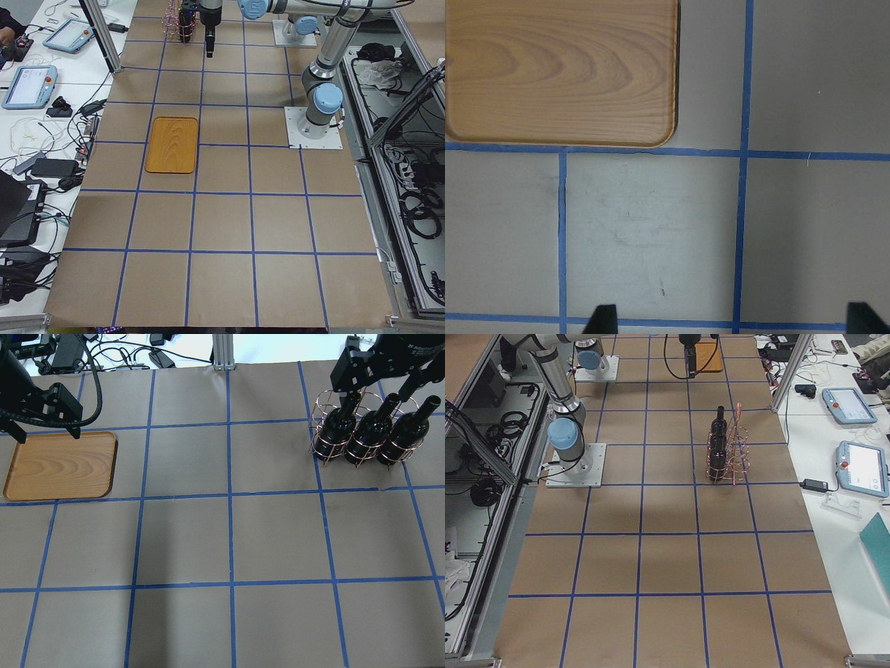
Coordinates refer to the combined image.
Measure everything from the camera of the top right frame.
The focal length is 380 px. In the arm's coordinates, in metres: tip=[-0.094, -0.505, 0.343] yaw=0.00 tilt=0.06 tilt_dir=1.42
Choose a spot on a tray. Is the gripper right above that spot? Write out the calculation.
Tray: pixel (561, 59)
Where the gripper would land: (709, 207)
Offset right in the picture ≈ -0.187 m
Offset up in the picture ≈ 0.197 m
Picture right, in the arm's axes = (cos(yaw), sin(yaw)) = (cos(0.00), sin(0.00)) = (1.000, 0.000)
Picture up, in the arm's axes = (-sin(yaw), cos(yaw)) = (0.000, 1.000)
Move = offset right × picture right + offset up × picture up = -0.187 × (1.000, 0.000) + 0.197 × (0.000, 1.000) = (-0.187, 0.197) m
Target = tip + move = (-0.094, -0.505) + (-0.187, 0.197) = (-0.281, -0.308) m
Length of the move = √((-0.187)² + 0.197²) = 0.272 m
Lined up (within 0.02 m)? 0.272 ≥ 0.02, so no
